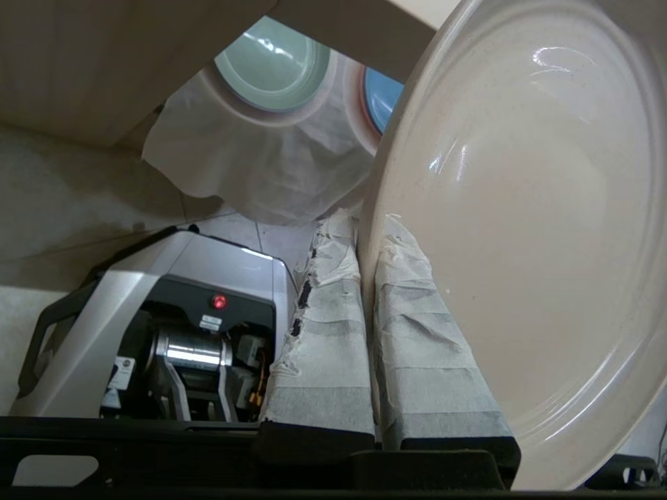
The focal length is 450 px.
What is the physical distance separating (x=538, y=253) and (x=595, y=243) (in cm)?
3.0

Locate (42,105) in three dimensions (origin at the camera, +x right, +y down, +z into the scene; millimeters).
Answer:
(-446, -221, 682)

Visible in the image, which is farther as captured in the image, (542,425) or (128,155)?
(128,155)

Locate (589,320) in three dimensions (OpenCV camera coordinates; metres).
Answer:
(0.111, 0.031, 0.196)

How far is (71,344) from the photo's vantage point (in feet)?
2.48

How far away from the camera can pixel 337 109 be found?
0.73 m

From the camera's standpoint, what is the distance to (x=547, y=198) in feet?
0.59

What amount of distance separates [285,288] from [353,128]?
39.9cm

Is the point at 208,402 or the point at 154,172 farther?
the point at 154,172

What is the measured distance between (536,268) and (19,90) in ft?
2.32

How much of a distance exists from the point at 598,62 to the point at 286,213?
0.71 metres

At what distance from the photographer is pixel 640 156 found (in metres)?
0.19

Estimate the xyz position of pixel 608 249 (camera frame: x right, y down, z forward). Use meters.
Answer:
(0.117, 0.000, 0.193)

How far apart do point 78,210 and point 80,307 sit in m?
0.28

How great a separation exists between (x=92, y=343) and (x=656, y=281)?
80.9cm

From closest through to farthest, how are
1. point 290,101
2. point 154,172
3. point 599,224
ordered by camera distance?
point 599,224 → point 290,101 → point 154,172

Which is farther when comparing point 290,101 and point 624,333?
point 290,101

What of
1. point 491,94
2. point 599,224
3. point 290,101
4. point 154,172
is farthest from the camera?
point 154,172

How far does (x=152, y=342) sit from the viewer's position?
89.4cm

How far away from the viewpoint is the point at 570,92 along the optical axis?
172 mm

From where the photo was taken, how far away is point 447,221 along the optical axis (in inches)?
6.45

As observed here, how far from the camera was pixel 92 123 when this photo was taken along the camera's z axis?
73.8 centimetres

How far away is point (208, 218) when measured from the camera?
1.12 metres
